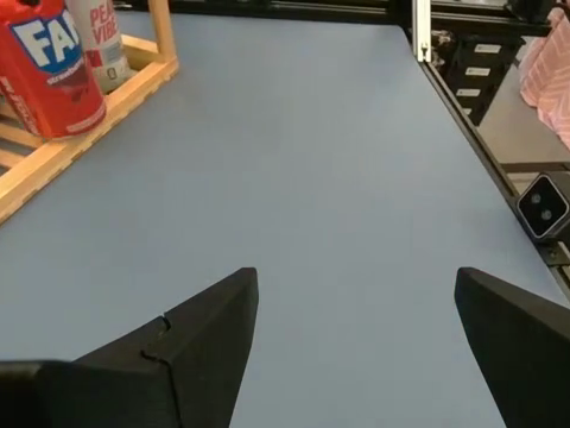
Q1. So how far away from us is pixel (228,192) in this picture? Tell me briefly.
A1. Seen from the camera, pixel (228,192) lies at a depth of 13.2 inches.

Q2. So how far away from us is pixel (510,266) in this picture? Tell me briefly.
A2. Seen from the camera, pixel (510,266) lies at a depth of 11.8 inches.

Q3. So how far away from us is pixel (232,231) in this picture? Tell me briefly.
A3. Seen from the camera, pixel (232,231) lies at a depth of 12.1 inches.

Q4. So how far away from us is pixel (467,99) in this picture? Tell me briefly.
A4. Seen from the camera, pixel (467,99) lies at a depth of 28.3 inches.

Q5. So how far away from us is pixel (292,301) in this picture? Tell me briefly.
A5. Seen from the camera, pixel (292,301) lies at a depth of 10.6 inches.

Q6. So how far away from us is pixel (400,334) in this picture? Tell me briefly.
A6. Seen from the camera, pixel (400,334) lies at a depth of 10.1 inches.

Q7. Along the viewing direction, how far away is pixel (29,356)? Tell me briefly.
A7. The distance from the camera to pixel (29,356) is 9.4 inches.

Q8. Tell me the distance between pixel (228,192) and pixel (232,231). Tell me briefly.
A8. From pixel (228,192) to pixel (232,231) it is 1.7 inches.

